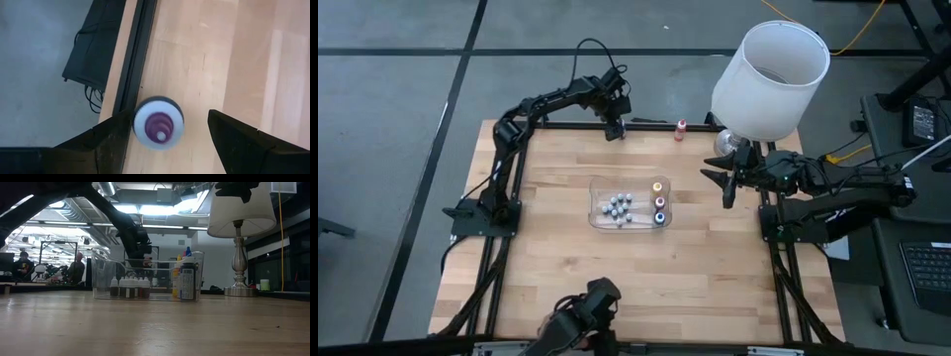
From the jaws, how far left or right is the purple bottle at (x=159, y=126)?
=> 0.9 centimetres to the left.
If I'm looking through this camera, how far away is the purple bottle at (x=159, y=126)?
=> 7.9 centimetres.
